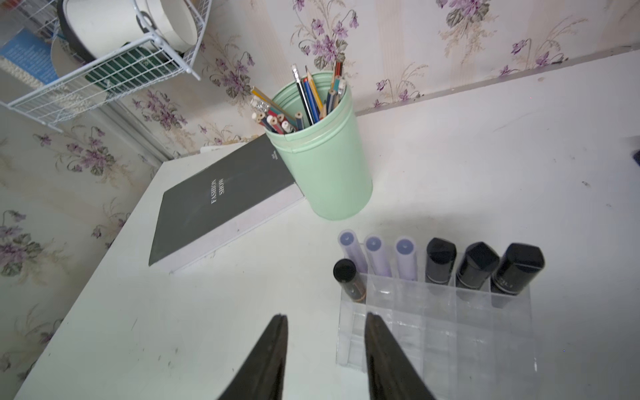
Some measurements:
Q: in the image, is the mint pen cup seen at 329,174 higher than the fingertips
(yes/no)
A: yes
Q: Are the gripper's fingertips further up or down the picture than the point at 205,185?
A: down
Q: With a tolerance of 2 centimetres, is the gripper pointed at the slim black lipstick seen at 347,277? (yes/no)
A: no
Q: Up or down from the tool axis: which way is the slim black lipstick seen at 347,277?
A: down
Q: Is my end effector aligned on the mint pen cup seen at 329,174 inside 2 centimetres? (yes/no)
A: yes
